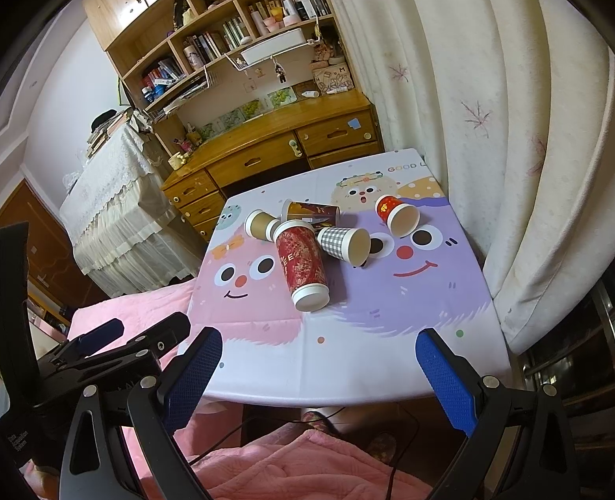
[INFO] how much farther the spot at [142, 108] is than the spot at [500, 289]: 0.861 m
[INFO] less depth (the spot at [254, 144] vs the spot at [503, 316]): the spot at [503, 316]
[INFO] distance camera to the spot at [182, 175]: 1.355 m
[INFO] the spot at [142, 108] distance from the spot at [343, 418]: 2.227 m
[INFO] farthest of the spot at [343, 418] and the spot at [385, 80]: the spot at [343, 418]
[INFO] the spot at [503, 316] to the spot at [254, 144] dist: 1.284 m
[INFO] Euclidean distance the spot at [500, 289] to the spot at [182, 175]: 1.636 m
